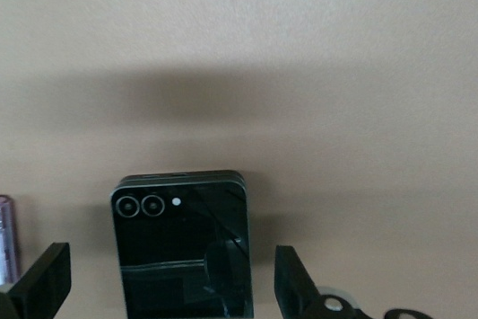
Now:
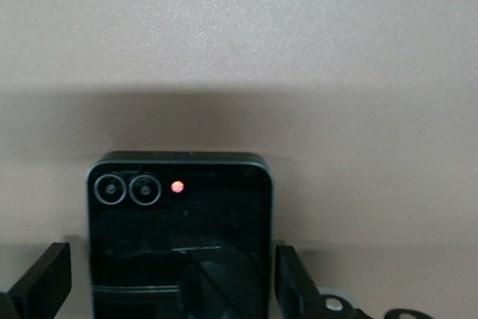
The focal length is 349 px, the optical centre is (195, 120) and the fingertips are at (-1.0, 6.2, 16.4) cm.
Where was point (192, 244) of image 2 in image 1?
[191, 239]
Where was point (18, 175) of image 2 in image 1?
[58, 196]
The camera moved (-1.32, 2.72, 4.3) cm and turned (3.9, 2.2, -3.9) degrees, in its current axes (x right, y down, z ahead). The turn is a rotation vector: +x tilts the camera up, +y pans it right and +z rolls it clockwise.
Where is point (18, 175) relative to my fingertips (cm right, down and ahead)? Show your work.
In image 1: (58, 196)
Lens distortion: small
Without the rotation = (58, 196) rotated by (-3.9, -2.2, 3.9) degrees = (34, 212)
Parallax in y = 212 - 175 = 37 px
Pixels from centre = 212 - 120 = 92 px
Depth = (focal length · move down - pixels from centre · move ahead) / parallax = (349 · 2.72 - 92 · 4.3) / 37 = (949.28 - 395.6) / 37 = 553.68 / 37 = 15.0 cm
Right of the camera = (x - centre x) · depth / focal length = (18 - 195) · 15.0 / 349 = -7.6 cm
Down from the camera = (y - centre y) · depth / focal length = (175 - 120) · 15.0 / 349 = 2.4 cm
Offset = (right, down, depth) - fingertips = (-7.6, 2.4, 15.0) - (-1.0, 6.2, 16.4) = (-6.6, -3.8, -1.4) cm
Between the fingers? no
